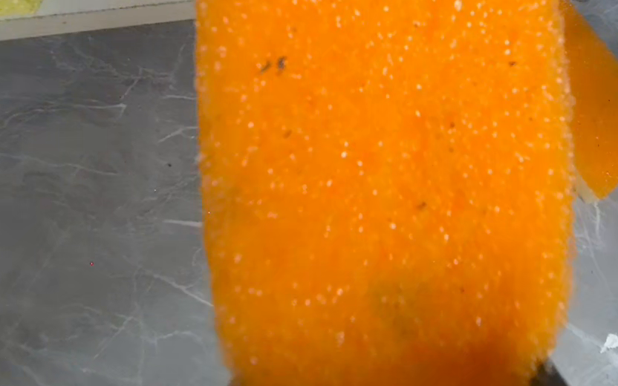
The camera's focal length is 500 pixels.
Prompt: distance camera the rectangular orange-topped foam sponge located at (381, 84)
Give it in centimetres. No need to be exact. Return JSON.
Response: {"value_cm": 8}

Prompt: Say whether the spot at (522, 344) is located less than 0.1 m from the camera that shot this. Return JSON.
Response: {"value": true}

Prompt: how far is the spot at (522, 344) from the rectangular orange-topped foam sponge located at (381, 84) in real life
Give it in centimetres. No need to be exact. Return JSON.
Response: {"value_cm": 5}

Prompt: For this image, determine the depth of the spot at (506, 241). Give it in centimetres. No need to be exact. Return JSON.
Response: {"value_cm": 8}

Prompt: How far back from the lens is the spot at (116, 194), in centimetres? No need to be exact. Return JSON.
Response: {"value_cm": 29}

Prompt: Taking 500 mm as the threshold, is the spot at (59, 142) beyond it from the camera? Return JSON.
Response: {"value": false}

